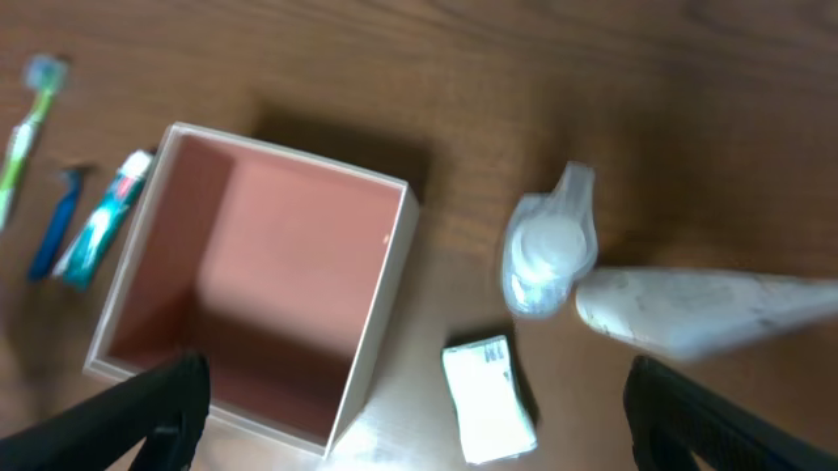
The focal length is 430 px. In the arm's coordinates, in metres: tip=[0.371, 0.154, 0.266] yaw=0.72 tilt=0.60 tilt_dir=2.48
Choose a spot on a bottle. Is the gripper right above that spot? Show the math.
Bottle: at (551, 249)
Spot straight below the gripper: (457, 323)
Offset right in the image ≈ 0.051 m
Offset up in the image ≈ 0.044 m
Image right, in the arm's axes = (cos(yaw), sin(yaw)) = (cos(0.72), sin(0.72)) = (0.752, 0.659)
Image up, in the arm's axes = (-sin(yaw), cos(yaw)) = (-0.659, 0.752)
Move = offset right * image right + offset up * image up = 0.051 * (0.752, 0.659) + 0.044 * (-0.659, 0.752) = (0.009, 0.067) m
Goal = tip + move = (0.371, 0.154) + (0.009, 0.067) = (0.380, 0.221) m
Length of the move = sqrt(0.009^2 + 0.067^2) = 0.068 m
Lined up (within 0.02 m)? 0.068 >= 0.02, so no
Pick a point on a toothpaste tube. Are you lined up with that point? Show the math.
Toothpaste tube: at (76, 266)
Spot straight below the gripper: (457, 323)
Offset right in the image ≈ -0.361 m
Offset up in the image ≈ 0.051 m
Image right, in the arm's axes = (cos(yaw), sin(yaw)) = (cos(0.72), sin(0.72)) = (0.752, 0.659)
Image up, in the arm's axes = (-sin(yaw), cos(yaw)) = (-0.659, 0.752)
Move = offset right * image right + offset up * image up = -0.361 * (0.752, 0.659) + 0.051 * (-0.659, 0.752) = (-0.305, -0.200) m
Goal = tip + move = (0.371, 0.154) + (-0.305, -0.200) = (0.066, -0.046) m
Length of the move = sqrt((-0.305)^2 + (-0.200)^2) = 0.365 m
Lined up (within 0.02 m)? 0.365 >= 0.02, so no
